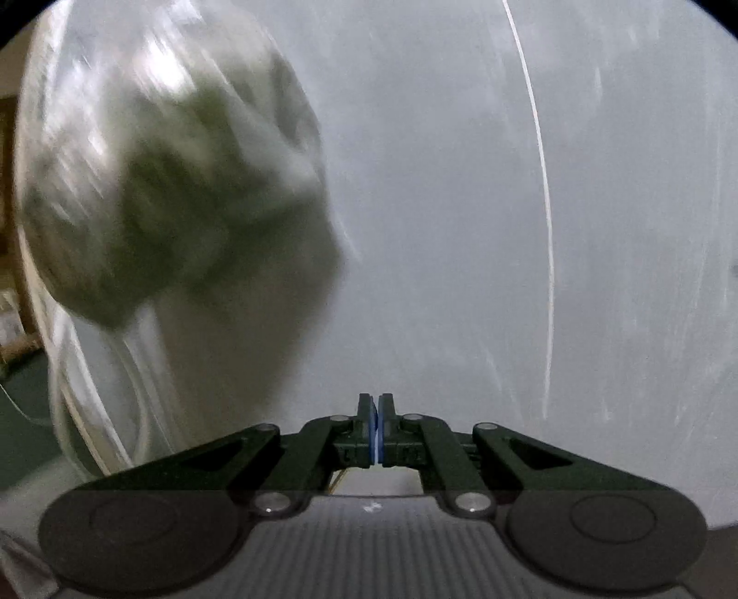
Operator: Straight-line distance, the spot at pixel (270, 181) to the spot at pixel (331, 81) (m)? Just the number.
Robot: 0.095
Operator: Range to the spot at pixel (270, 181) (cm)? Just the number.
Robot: 18.8
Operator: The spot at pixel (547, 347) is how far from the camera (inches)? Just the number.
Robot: 8.2
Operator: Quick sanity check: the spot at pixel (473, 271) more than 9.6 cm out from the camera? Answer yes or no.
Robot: Yes
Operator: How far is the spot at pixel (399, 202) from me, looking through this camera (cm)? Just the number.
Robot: 21.8
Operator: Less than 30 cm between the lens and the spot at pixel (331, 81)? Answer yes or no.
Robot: Yes
